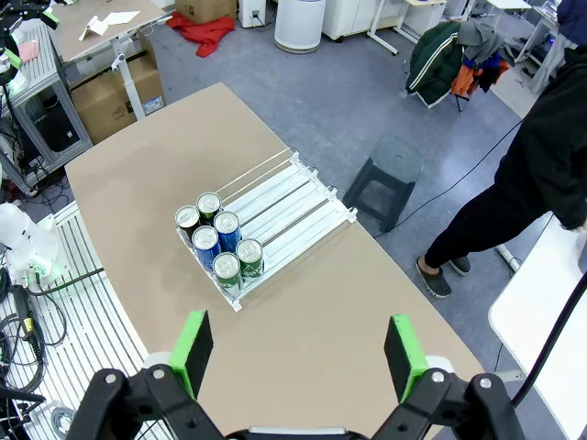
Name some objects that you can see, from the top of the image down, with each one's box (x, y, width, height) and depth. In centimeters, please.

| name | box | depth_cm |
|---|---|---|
| white table | [54, 0, 111, 119] | 140.9 |
| white paper sheet | [103, 11, 37, 15] | 136.5 |
| red cloth | [167, 12, 68, 46] | 247.0 |
| dark green jacket | [406, 21, 56, 87] | 190.3 |
| cardboard box | [72, 54, 92, 90] | 169.2 |
| gray plastic stool | [343, 135, 82, 98] | 152.7 |
| white can rack | [176, 152, 181, 160] | 82.8 |
| green soda can | [196, 192, 27, 34] | 68.2 |
| blue soda can | [214, 211, 28, 42] | 64.5 |
| white table | [489, 216, 98, 224] | 75.4 |
| blue soda can | [192, 226, 28, 44] | 62.5 |
| green soda can | [236, 238, 28, 40] | 62.3 |
| green soda can | [213, 252, 29, 46] | 60.5 |
| black shoe | [449, 257, 22, 19] | 174.8 |
| black shoe | [415, 258, 36, 41] | 166.9 |

